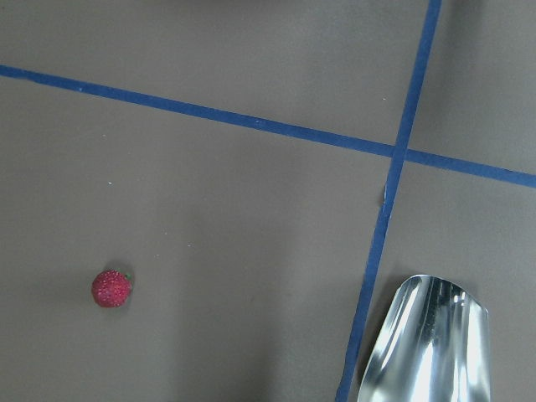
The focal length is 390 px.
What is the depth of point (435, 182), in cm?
32.2
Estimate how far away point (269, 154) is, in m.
0.334
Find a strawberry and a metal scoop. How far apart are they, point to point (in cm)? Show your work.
Strawberry: at (112, 286), depth ~ 32.2 cm
Metal scoop: at (430, 353), depth ~ 31.1 cm
Difference in the image plane ~ 26.5 cm
Depth difference = 32.2 - 31.1 = 1.1 cm
Total distance = sqrt(difference in the image plane**2 + depth difference**2) = sqrt(26.5**2 + 1.1**2) = 26.5 cm
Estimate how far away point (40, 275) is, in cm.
35.4
